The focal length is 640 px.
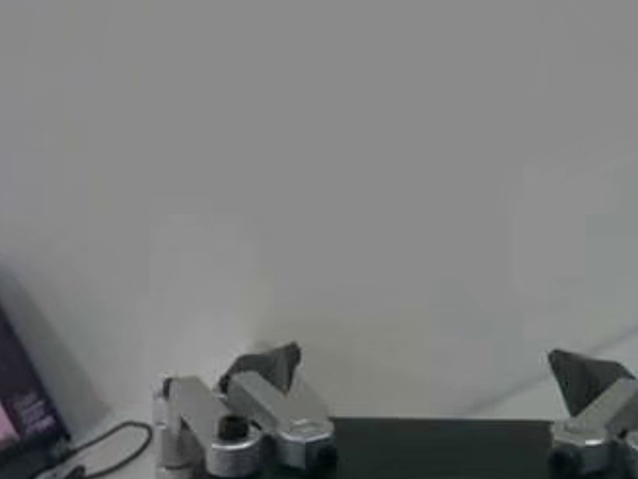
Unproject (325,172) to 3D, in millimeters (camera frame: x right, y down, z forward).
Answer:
(9, -73, 701)

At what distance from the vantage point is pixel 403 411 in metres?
0.755

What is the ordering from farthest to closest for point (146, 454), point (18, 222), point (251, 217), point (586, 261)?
point (18, 222), point (251, 217), point (586, 261), point (146, 454)

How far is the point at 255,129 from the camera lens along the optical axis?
0.705 m

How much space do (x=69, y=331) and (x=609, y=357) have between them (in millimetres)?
632

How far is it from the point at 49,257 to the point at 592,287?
0.628 metres

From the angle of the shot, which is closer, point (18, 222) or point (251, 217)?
point (251, 217)

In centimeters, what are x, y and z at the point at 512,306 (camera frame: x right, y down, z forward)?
(21.5, 7.5, 69.5)

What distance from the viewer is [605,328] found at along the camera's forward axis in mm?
679

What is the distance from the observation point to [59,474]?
0.679 metres

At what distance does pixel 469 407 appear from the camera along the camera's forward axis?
73.7cm

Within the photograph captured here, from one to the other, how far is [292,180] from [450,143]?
6.97 inches

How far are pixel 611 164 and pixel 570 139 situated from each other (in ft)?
0.166

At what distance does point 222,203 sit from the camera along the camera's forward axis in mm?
736

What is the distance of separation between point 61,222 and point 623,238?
637 millimetres

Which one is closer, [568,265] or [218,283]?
[568,265]

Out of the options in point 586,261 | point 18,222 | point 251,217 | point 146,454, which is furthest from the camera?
point 18,222

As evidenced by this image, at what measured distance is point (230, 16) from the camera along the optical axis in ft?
2.226

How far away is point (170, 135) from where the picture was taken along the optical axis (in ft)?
2.389

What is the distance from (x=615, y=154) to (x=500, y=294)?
194 mm

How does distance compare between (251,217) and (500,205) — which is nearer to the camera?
(500,205)

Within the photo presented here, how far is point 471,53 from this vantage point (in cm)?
63.2

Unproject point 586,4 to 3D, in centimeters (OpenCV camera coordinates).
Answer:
(26.5, -23.2, 59.4)
